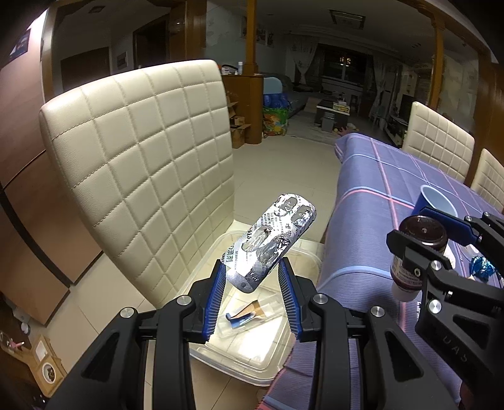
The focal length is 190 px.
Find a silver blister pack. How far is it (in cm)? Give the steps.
Position in the image: (270, 241)
Opposite edges: (251, 226), (284, 255)
Size in pixels = √((284 - 251)² + (255 - 226)²) = 44 px
Real size ≈ 2.7 cm
Depth = focal length · real size / size in pixels = 190 · 2.7 / 44 = 11.7 cm
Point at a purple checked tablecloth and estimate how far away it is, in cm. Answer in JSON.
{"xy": [362, 220], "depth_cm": 23.8}
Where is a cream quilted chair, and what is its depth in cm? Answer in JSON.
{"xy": [139, 164], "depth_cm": 25.5}
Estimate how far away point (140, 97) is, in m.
0.22
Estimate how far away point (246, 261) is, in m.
0.10
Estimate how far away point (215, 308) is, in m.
0.08
